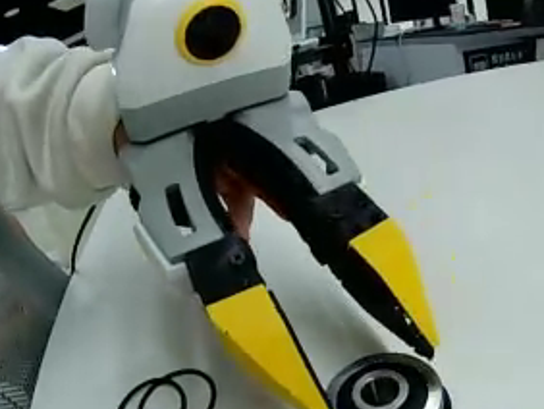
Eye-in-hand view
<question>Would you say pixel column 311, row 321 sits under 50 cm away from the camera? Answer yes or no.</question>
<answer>Yes.</answer>
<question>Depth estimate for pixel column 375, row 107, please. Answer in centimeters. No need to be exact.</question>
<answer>Around 59 cm.</answer>
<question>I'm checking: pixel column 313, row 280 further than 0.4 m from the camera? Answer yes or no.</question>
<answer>No.</answer>
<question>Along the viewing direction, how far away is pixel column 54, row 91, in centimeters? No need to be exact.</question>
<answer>Around 23 cm.</answer>
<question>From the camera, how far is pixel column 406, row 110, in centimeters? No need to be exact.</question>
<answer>Around 52 cm.</answer>
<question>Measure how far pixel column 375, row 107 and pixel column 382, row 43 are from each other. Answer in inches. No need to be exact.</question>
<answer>Around 82 in.</answer>
